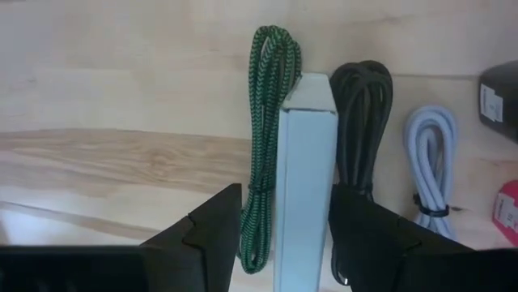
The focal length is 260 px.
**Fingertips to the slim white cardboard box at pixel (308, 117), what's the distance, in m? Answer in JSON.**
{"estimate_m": 0.04}

